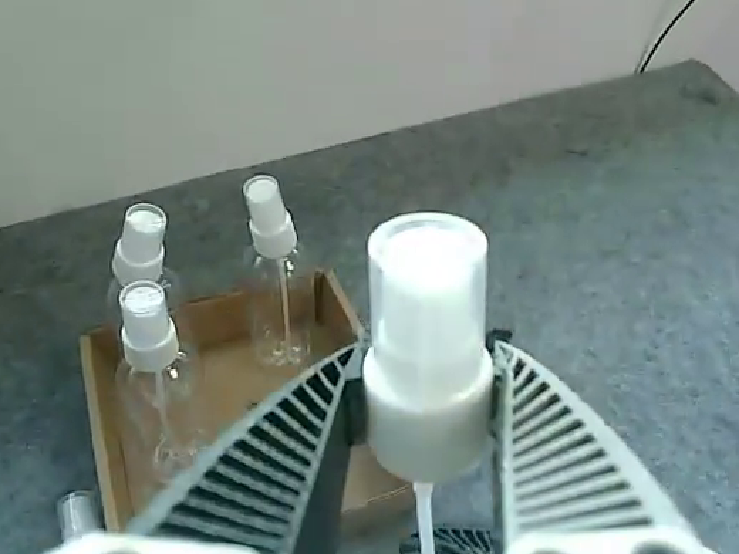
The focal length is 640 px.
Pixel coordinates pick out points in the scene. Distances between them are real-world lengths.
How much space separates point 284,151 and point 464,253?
47.0cm

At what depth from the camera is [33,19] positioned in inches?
15.89

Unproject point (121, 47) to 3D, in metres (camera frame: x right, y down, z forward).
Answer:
(-0.167, -0.155, 0.440)

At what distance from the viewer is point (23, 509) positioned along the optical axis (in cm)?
35.0

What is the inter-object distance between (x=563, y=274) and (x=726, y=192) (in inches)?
7.94

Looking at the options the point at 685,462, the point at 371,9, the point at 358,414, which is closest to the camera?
the point at 358,414

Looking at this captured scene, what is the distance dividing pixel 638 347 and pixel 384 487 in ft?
0.676

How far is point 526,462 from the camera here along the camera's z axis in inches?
3.76

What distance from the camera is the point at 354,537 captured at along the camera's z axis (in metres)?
0.342

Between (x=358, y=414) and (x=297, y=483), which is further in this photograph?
(x=358, y=414)

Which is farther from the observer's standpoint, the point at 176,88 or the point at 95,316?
the point at 176,88

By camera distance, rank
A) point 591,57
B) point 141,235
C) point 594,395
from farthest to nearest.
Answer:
point 591,57
point 594,395
point 141,235

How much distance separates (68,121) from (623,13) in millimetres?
520

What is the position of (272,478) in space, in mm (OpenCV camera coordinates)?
(-14, 30, 97)

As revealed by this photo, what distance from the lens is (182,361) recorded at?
310mm

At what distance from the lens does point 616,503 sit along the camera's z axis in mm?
85

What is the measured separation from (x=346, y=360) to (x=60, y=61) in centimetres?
39.1

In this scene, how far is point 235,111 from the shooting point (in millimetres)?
511

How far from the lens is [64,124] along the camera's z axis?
459 millimetres

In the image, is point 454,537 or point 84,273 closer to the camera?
point 454,537

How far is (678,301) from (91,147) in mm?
447

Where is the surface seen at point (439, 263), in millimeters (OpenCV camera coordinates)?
(12, -2, 109)

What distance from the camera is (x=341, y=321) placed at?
1.329 feet
